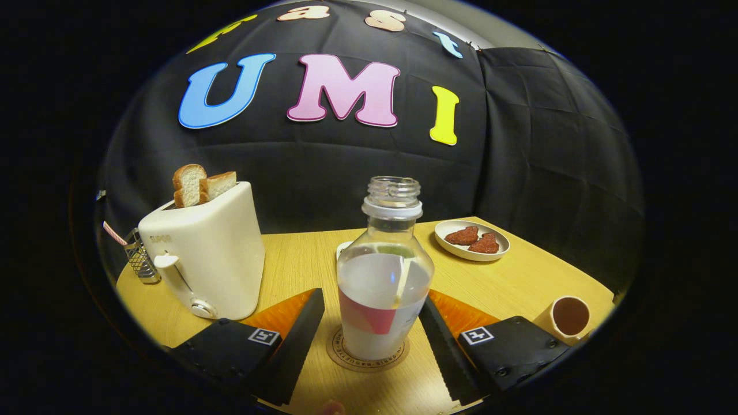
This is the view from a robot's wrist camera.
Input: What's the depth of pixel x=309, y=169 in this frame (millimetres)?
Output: About 482 mm.
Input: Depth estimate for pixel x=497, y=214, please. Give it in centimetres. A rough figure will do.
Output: It's about 89 cm away.
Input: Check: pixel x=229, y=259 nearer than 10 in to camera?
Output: Yes
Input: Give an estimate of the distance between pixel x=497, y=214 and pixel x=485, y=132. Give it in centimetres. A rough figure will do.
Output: I'd say 53 cm.
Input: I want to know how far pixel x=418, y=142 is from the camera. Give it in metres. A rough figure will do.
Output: 0.63 m, roughly.
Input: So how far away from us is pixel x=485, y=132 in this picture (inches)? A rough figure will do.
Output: Looks like 32 in.
